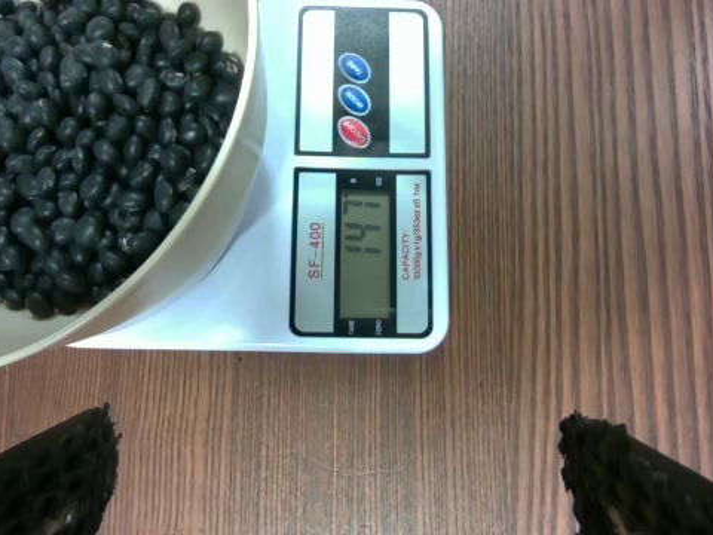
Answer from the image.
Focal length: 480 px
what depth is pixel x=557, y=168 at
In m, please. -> I'd estimate 0.212 m.
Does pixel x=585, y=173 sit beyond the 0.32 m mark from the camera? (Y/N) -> N
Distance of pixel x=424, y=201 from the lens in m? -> Approximately 0.197 m.
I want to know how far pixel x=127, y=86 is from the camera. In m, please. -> 0.170 m, roughly.
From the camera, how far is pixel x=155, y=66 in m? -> Looks like 0.176 m.
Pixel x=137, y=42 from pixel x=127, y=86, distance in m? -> I get 0.021 m.
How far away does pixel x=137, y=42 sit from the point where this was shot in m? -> Looks like 0.178 m.
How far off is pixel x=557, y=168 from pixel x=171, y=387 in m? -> They're about 0.194 m apart.
